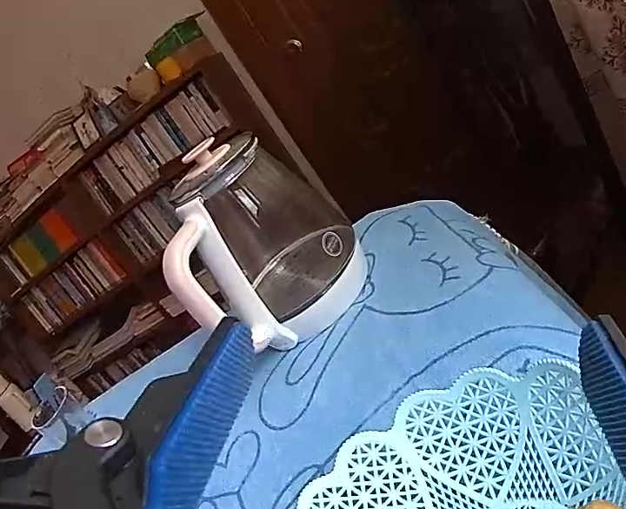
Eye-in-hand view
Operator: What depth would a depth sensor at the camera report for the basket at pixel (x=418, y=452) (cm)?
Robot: about 28 cm
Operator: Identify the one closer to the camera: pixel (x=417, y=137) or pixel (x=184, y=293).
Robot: pixel (x=184, y=293)
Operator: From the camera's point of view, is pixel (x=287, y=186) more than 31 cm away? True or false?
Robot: true
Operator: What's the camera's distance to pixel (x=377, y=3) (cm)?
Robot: about 182 cm
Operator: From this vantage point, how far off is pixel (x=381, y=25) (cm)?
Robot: about 186 cm
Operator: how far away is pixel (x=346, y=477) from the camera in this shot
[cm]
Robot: about 28 cm
